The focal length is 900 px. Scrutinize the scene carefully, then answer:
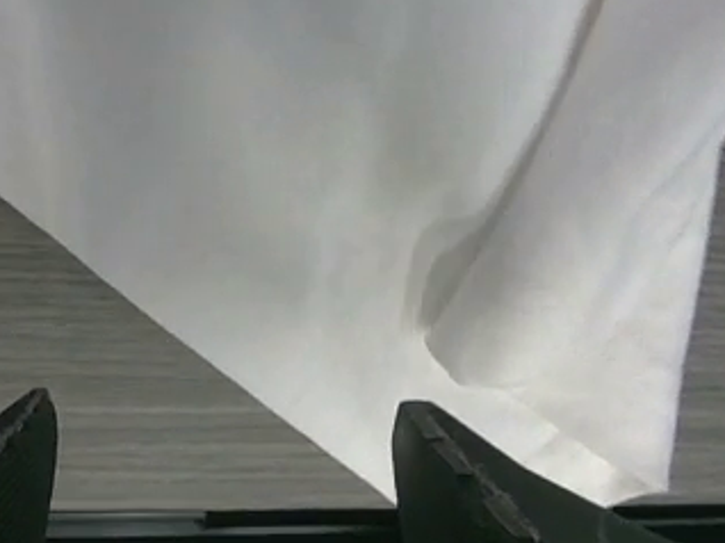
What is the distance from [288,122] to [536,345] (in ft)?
0.249

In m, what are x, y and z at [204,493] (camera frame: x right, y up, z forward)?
(-0.035, -0.049, 0.194)

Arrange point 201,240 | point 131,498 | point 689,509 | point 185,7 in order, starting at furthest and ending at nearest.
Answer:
point 689,509 → point 131,498 → point 201,240 → point 185,7

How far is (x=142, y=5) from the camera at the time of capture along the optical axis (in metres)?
0.138

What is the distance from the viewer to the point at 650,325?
0.655ft

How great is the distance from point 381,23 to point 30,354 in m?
0.088

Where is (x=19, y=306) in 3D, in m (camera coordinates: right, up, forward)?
(-0.063, -0.006, 0.159)

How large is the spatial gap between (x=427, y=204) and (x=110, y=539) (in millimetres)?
104

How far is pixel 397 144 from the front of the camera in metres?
0.162

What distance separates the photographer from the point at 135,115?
5.78 inches

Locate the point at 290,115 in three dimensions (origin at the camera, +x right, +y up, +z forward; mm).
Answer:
(-13, 27, 154)

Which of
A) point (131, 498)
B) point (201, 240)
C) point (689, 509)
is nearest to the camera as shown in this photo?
point (201, 240)

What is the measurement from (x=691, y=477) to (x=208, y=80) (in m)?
0.158

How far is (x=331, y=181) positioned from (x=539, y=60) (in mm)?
41

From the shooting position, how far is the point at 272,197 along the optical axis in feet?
0.529

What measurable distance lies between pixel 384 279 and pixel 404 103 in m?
0.036

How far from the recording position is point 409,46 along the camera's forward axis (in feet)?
0.503

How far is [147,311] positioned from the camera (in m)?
0.167

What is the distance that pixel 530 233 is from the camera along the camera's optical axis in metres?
0.179

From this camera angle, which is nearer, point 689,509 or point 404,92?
point 404,92

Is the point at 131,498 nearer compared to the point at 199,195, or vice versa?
the point at 199,195

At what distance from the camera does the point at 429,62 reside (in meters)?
0.156

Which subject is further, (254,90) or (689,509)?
(689,509)
